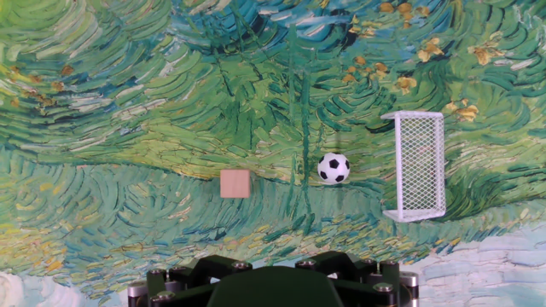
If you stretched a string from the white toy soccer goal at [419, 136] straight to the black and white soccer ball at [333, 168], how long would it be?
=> 11.3 cm
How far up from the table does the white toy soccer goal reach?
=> 6.0 cm
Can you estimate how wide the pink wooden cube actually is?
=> 3.1 cm
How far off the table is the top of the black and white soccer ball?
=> 3.3 cm
